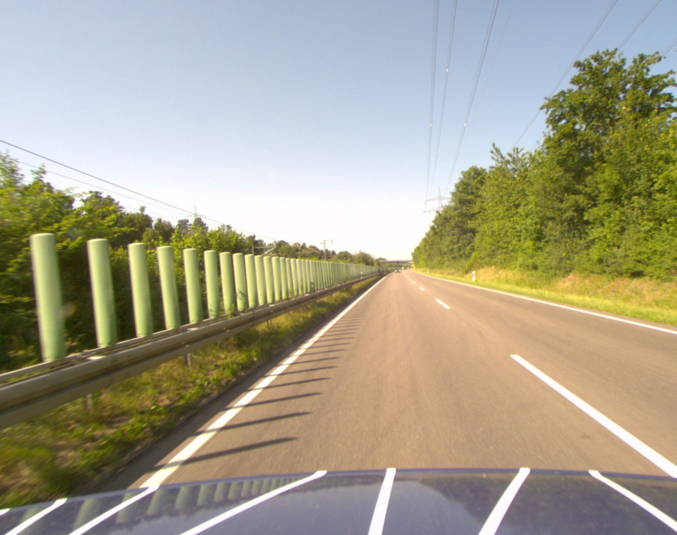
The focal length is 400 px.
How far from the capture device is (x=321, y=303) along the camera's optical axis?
17622 mm

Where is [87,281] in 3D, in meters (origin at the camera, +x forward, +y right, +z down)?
(4.71, -2.66, 0.16)

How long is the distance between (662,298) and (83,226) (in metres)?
16.4

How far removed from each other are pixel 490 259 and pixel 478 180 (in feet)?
41.5

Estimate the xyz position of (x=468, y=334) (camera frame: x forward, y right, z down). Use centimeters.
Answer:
(917, 319, 162)

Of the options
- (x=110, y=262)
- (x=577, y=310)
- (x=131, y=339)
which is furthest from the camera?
(x=577, y=310)

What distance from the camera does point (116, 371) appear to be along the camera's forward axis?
14.4 feet

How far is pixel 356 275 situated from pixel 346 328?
21023 millimetres

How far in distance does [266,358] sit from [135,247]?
4972 millimetres

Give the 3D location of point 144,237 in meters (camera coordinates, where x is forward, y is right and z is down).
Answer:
(65.49, -28.88, -4.46)

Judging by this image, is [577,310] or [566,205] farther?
[566,205]

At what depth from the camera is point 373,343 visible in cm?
884

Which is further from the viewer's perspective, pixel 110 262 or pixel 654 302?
pixel 654 302

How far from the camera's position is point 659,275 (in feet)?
43.1

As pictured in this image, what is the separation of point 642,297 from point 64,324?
1643 cm

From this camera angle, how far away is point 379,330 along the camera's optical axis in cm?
1042

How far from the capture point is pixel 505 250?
33.0m

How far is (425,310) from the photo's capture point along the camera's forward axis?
14.8 meters

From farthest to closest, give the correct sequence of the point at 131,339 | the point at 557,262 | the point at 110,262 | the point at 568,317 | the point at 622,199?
1. the point at 557,262
2. the point at 622,199
3. the point at 568,317
4. the point at 110,262
5. the point at 131,339

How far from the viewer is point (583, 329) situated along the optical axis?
8973 millimetres

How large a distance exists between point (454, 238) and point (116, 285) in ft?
162

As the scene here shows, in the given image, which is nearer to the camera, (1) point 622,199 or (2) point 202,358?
(2) point 202,358

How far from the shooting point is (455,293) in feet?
73.5
